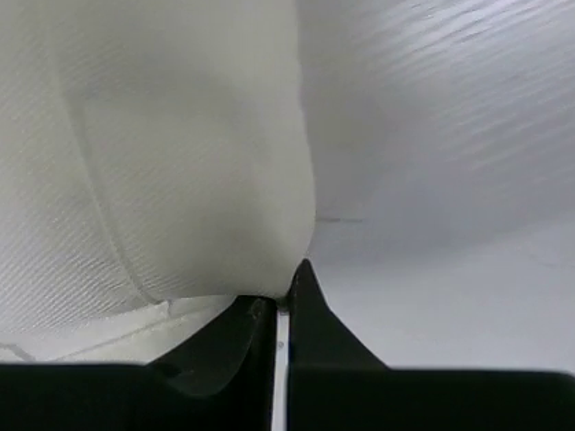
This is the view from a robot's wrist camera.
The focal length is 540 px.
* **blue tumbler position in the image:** Can't see any blue tumbler.
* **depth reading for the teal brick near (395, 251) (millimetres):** Not in view.
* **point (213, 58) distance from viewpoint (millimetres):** 112
